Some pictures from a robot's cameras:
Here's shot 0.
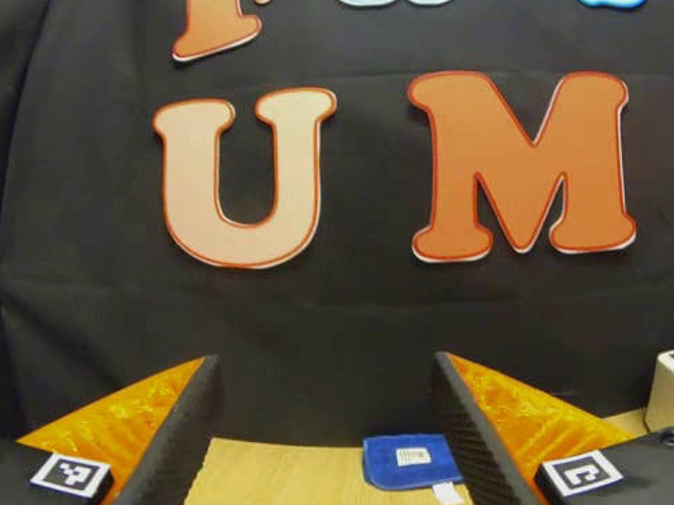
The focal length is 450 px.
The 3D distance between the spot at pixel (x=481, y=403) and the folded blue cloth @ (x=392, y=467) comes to 60.7cm.
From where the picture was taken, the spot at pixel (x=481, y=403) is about 11.9cm away.
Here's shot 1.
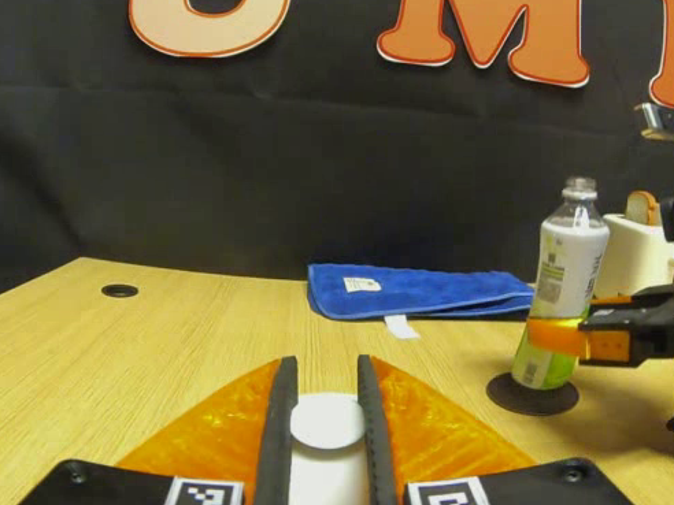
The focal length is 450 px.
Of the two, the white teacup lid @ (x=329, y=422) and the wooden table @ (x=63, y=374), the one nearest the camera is the white teacup lid.
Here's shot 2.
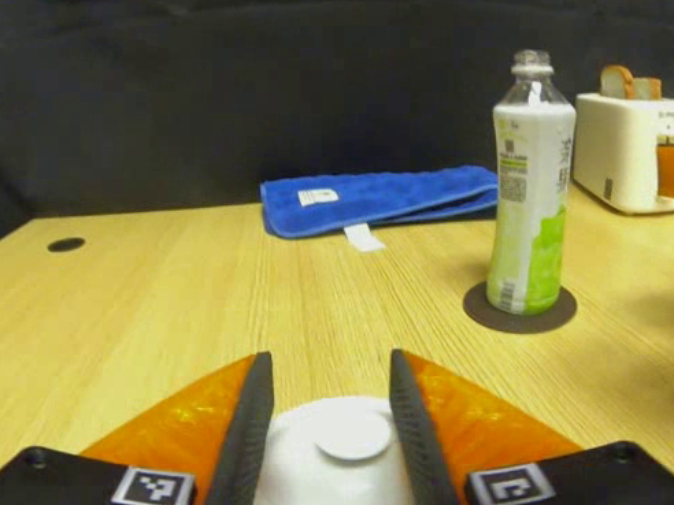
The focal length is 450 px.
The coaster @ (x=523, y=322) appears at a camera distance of 32.6cm.
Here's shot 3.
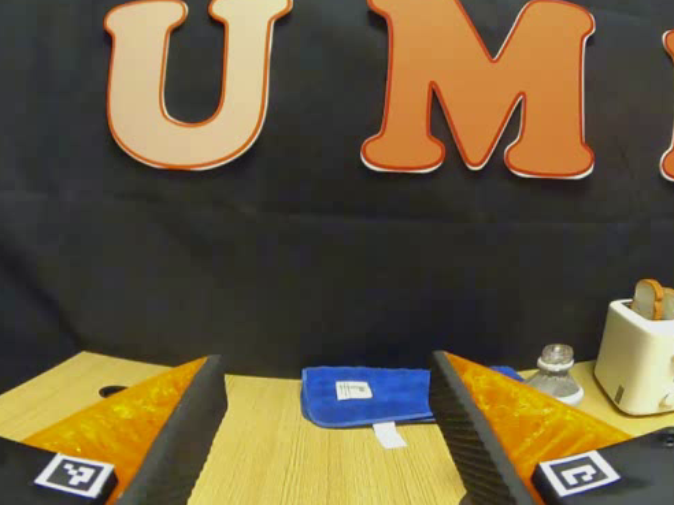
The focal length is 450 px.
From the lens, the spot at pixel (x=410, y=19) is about 53.8cm away.
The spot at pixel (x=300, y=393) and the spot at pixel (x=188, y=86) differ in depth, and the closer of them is the spot at pixel (x=188, y=86).
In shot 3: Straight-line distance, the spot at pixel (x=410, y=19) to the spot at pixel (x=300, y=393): 67.3cm.
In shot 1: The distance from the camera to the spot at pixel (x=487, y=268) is 72.0cm.
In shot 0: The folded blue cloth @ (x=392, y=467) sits 61.8cm from the camera.
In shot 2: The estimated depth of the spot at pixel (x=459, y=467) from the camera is 8.8cm.
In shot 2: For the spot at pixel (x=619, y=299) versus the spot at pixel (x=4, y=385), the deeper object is the spot at pixel (x=619, y=299).
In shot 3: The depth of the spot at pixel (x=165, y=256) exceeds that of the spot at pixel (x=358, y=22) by 10.4cm.
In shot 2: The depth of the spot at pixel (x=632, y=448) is 7.4cm.
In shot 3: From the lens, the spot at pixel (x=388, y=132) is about 58.5cm away.
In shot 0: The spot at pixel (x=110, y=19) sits 64.6cm from the camera.
